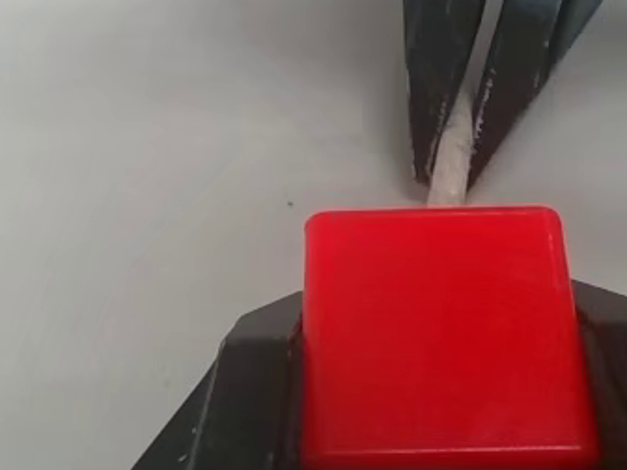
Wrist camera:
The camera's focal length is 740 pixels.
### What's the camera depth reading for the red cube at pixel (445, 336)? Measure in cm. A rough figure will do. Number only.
7

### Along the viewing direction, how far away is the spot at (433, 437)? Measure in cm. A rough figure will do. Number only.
7

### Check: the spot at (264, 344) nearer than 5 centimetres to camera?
No

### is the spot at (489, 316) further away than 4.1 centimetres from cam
Yes

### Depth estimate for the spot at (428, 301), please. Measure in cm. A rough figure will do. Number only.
8

